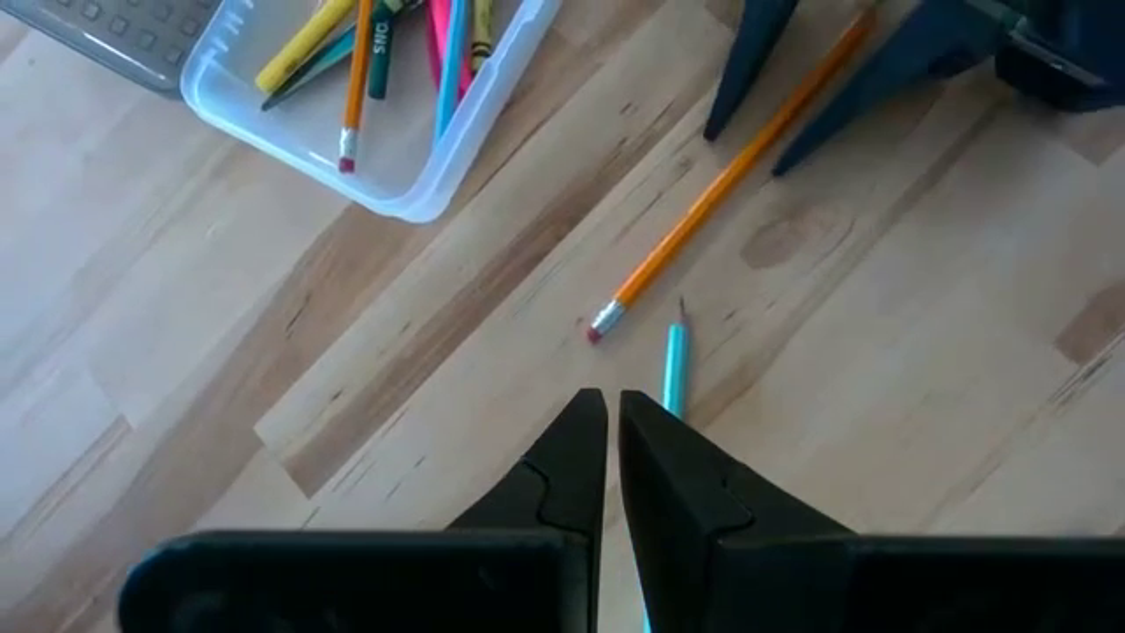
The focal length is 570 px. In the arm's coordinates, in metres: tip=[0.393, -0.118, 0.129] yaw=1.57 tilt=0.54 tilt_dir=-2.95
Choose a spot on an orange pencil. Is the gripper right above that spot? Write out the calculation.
Orange pencil: pixel (814, 81)
Spot straight below the gripper: (628, 423)
Offset right in the image ≈ 0.081 m
Offset up in the image ≈ 0.139 m
Image right, in the arm's axes = (cos(yaw), sin(yaw)) = (cos(1.57), sin(1.57)) = (0.001, 1.000)
Image up, in the arm's axes = (-sin(yaw), cos(yaw)) = (-1.000, 0.001)
Move = offset right × image right + offset up × image up = 0.081 × (0.001, 1.000) + 0.139 × (-1.000, 0.001) = (-0.139, 0.081) m
Target = tip + move = (0.393, -0.118) + (-0.139, 0.081) = (0.254, -0.037) m
Distance to move = √((-0.139)² + 0.081²) = 0.161 m
Lined up (within 0.02 m)? 0.161 ≥ 0.02, so no
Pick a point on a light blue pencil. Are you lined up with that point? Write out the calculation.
Light blue pencil: pixel (450, 51)
Spot straight below the gripper: (628, 423)
Offset right in the image ≈ -0.072 m
Offset up in the image ≈ 0.159 m
Image right, in the arm's axes = (cos(yaw), sin(yaw)) = (cos(1.57), sin(1.57)) = (0.001, 1.000)
Image up, in the arm's axes = (-sin(yaw), cos(yaw)) = (-1.000, 0.001)
Move = offset right × image right + offset up × image up = -0.072 × (0.001, 1.000) + 0.159 × (-1.000, 0.001) = (-0.159, -0.072) m
Target = tip + move = (0.393, -0.118) + (-0.159, -0.072) = (0.234, -0.190) m
Distance to move = √((-0.159)² + (-0.072)²) = 0.175 m
Lined up (within 0.02 m)? 0.175 ≥ 0.02, so no
